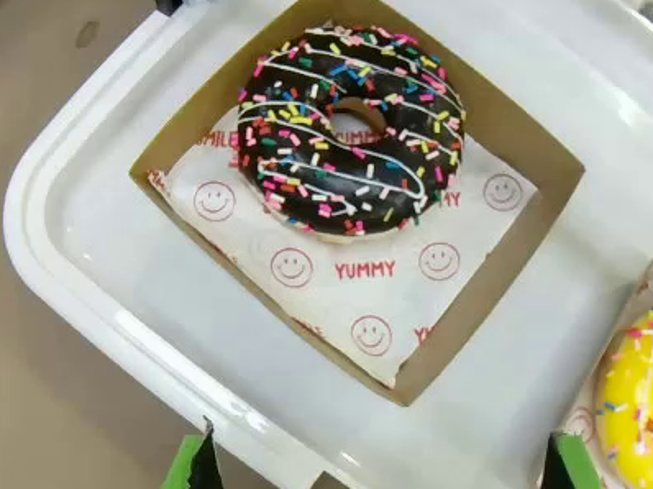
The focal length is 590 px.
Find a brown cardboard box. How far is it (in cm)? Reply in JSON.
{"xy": [497, 122], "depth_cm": 25.3}
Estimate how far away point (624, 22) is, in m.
0.284
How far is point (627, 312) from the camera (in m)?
0.253
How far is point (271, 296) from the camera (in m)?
0.244
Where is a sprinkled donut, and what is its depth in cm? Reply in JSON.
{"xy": [333, 187], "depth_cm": 21.7}
